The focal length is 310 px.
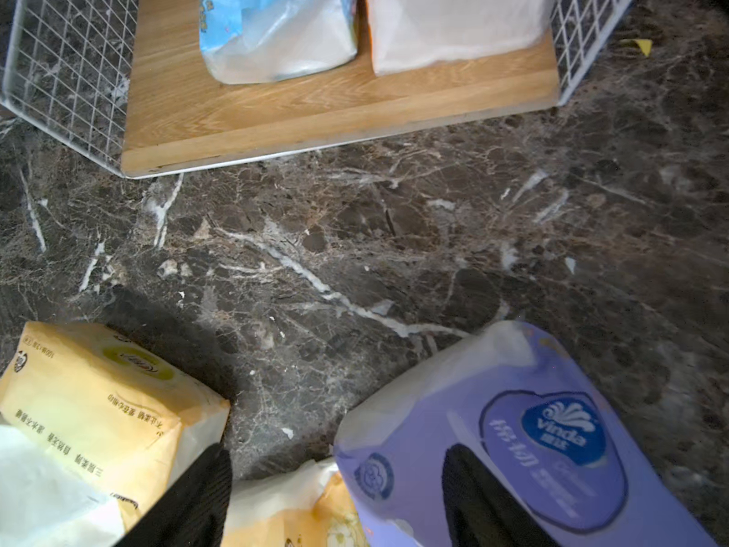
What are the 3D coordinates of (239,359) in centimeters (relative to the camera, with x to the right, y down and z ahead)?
(-8.2, 5.2, 19.1)

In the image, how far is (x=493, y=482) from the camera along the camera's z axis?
3.03 inches

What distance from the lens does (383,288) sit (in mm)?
187

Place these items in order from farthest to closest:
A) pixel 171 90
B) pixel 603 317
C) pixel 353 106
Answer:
pixel 171 90 > pixel 353 106 > pixel 603 317

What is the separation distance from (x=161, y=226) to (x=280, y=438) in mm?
166

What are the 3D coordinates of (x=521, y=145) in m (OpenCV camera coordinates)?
(0.090, -0.070, 0.192)

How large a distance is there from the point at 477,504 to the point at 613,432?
68 mm

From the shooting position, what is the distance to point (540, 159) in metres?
0.189

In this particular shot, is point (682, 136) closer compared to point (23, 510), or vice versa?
point (23, 510)

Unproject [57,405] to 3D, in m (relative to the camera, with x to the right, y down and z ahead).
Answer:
(-0.163, 0.065, 0.143)

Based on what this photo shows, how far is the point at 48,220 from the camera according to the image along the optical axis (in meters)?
0.231

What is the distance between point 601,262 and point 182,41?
1.021 ft

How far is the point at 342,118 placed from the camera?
0.193 metres

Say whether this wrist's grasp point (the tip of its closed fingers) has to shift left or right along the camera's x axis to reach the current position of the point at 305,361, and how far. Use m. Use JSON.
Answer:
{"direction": "left", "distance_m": 0.028}

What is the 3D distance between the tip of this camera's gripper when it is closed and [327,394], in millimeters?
89

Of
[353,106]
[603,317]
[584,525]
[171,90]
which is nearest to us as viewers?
[584,525]

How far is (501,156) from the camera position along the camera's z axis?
0.192m

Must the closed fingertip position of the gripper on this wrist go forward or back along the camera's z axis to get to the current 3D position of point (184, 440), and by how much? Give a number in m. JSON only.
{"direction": "forward", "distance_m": 0.050}

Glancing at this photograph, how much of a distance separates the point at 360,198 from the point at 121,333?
19.4 centimetres

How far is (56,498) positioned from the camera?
0.130 metres

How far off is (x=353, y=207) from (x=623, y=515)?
0.168 metres

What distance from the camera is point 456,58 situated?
7.45 inches

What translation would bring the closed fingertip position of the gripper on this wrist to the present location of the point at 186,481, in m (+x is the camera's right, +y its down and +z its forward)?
(-0.034, -0.006, -0.024)

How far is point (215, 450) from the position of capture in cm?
8.1

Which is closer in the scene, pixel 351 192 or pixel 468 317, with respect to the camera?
pixel 468 317

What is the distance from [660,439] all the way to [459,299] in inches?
4.22
